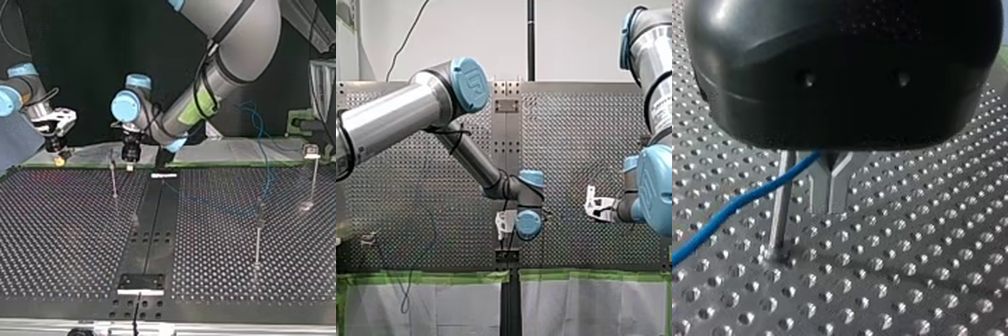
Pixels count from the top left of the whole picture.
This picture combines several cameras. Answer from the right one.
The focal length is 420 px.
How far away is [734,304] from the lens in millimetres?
212

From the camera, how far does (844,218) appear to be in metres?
0.285

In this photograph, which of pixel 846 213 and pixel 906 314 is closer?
pixel 906 314

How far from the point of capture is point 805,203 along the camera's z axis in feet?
0.952

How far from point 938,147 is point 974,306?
17.5 centimetres

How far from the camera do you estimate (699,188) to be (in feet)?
0.920

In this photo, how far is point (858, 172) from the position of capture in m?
0.334

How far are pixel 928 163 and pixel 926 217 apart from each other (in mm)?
74

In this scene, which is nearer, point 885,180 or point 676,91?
point 885,180

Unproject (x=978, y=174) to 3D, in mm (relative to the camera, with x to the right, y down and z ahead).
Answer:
(115, 6, 371)

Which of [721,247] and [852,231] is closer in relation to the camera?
[721,247]

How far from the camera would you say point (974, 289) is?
0.256m

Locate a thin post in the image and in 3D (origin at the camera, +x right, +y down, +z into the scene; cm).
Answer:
(779, 210), at (-3.3, 2.3, 22.7)

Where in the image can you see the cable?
[685,248]

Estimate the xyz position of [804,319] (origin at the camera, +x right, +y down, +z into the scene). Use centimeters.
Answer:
(-1.8, 7.7, 21.3)

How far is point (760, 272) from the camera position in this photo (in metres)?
0.232

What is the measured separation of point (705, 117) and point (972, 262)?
0.783 ft

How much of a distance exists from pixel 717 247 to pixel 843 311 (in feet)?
0.265

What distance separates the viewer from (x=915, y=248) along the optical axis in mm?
275
